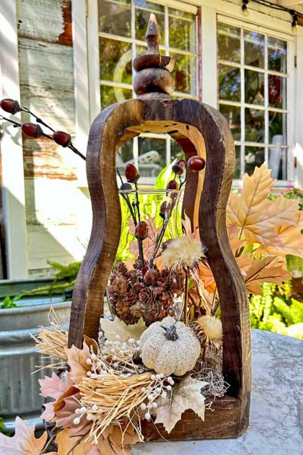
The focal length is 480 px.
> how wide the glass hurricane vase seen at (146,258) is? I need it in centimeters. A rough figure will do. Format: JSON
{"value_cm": 12}
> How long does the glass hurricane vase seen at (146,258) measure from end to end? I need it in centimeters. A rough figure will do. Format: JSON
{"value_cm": 22}
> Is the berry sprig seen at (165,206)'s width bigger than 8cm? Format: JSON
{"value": true}
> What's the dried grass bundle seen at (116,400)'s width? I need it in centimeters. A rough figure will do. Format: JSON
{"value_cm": 10}
